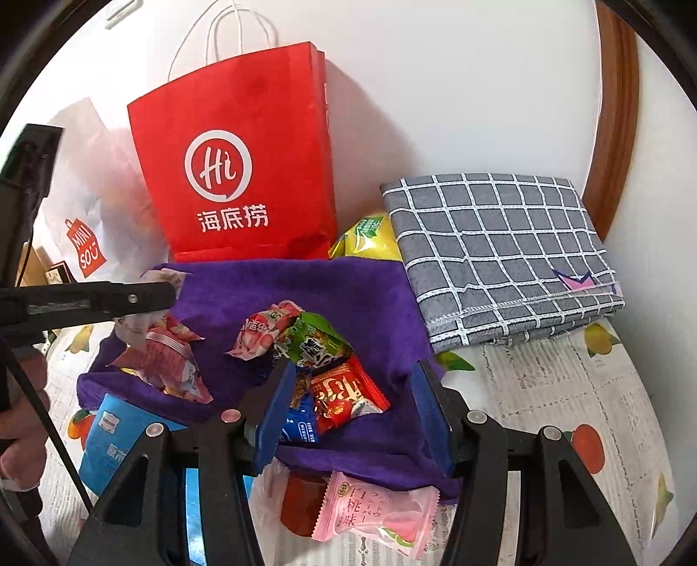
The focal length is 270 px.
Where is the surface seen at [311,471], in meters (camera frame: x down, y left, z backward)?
(0.119, 0.029, -0.153)

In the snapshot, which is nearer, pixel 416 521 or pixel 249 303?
pixel 416 521

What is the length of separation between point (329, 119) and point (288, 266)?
20.2 centimetres

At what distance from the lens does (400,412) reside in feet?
0.571

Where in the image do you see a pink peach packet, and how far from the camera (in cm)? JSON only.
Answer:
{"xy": [374, 514], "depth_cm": 11.8}

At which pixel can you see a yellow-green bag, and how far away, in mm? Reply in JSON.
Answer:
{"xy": [370, 237], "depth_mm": 309}

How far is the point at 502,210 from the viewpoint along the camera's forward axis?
309 mm

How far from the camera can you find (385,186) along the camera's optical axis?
330 mm

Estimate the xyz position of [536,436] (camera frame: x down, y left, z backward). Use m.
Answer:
(0.046, -0.060, -0.065)

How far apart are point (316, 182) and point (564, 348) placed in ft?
1.069

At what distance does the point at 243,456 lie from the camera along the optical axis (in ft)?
0.202

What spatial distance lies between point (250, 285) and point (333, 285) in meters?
0.103

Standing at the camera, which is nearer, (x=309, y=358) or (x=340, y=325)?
(x=309, y=358)

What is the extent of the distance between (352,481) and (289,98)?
1.037 ft

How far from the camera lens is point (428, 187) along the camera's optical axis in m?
0.318

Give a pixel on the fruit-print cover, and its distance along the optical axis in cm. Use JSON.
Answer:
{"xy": [566, 392], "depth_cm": 18.7}

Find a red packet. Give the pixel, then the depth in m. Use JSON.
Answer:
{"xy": [348, 392], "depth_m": 0.187}

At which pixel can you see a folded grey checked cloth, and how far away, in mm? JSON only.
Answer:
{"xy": [501, 253], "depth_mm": 283}

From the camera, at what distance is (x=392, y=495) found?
0.135 m

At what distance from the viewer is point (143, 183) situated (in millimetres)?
283

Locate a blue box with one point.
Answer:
(117, 436)

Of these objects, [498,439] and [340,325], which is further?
[340,325]

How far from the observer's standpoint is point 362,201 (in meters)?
0.374
